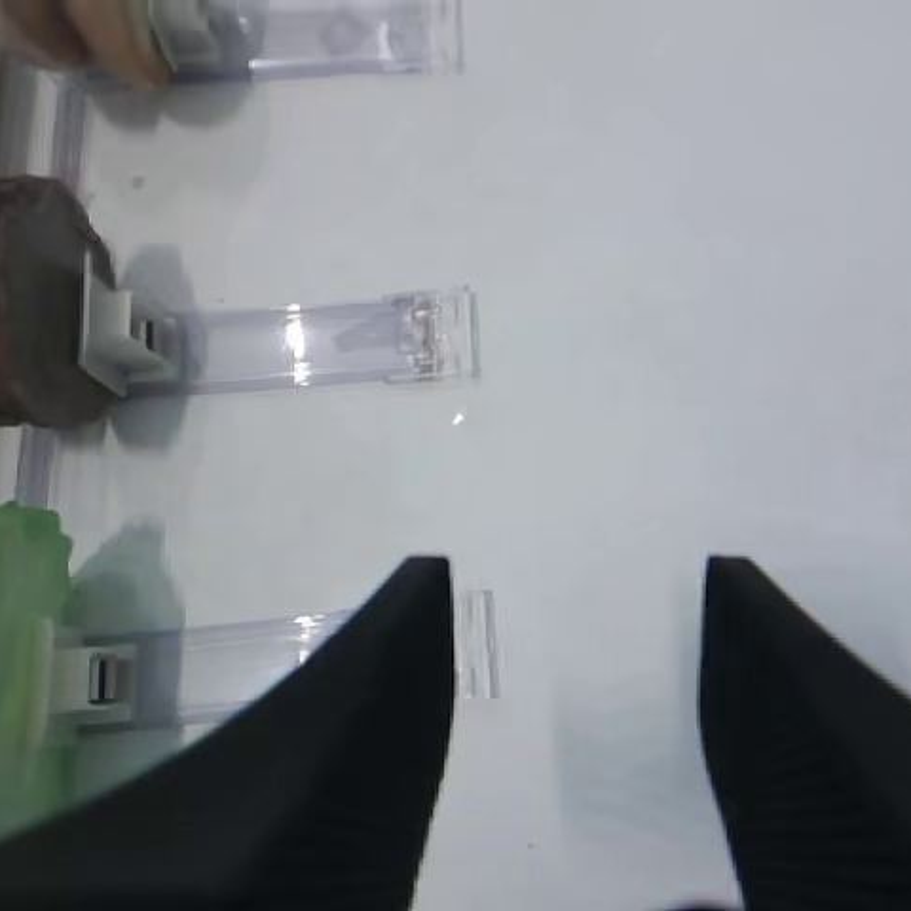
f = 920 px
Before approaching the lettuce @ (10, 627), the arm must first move 16.9 centimeters left and 9.0 centimeters down.
